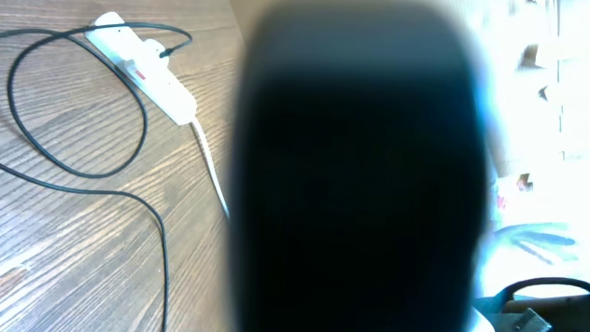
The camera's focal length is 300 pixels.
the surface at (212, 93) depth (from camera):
69 centimetres
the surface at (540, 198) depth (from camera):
91 centimetres
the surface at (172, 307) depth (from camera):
48 centimetres
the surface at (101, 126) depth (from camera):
43 centimetres
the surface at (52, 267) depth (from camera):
34 centimetres
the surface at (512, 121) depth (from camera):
83 centimetres
